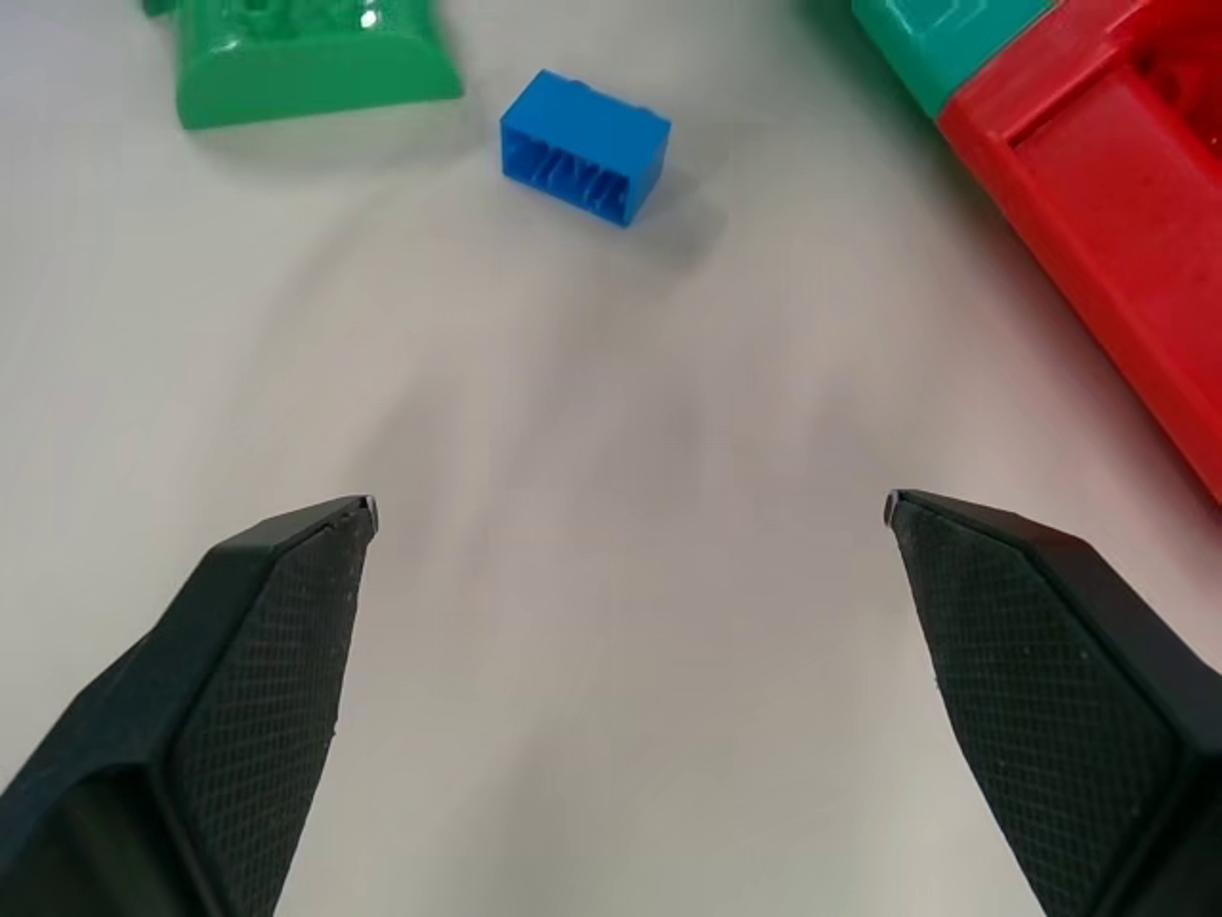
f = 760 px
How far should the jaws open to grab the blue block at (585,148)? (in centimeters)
Best guess: 2.5 cm.

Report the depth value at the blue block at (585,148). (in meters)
Maybe 0.165 m.

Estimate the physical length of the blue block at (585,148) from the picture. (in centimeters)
I'd put the blue block at (585,148) at 3.8 cm.

